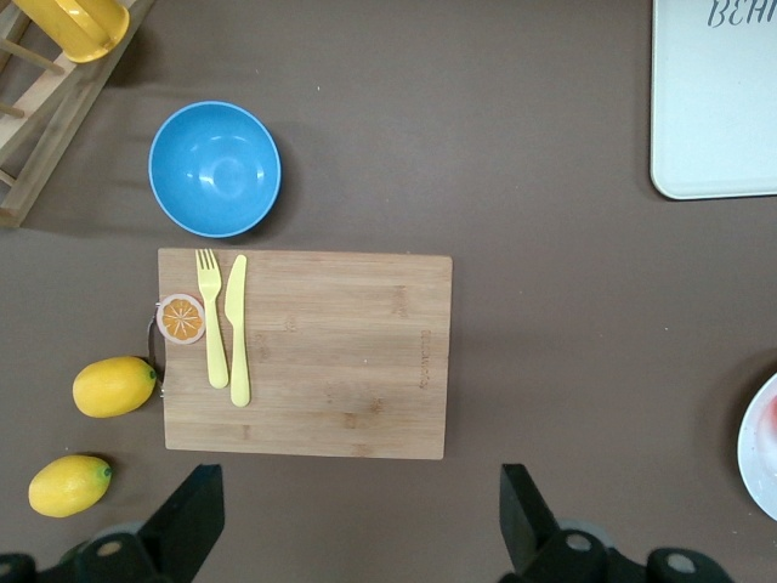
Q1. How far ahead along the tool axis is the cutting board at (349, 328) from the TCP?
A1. around 36.6 centimetres

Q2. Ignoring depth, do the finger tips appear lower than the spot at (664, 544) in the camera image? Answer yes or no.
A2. no

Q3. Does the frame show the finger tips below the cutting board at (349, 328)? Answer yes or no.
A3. yes

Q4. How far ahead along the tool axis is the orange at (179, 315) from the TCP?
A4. around 36.6 centimetres

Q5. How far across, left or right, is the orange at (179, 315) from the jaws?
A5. 23.1 centimetres left

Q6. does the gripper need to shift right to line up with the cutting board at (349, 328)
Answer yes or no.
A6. no

